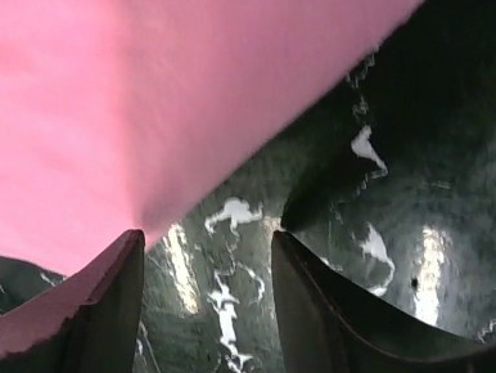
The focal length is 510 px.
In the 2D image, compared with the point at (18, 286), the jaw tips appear higher.
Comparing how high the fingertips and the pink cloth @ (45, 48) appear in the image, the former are lower.
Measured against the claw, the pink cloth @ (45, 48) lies left.
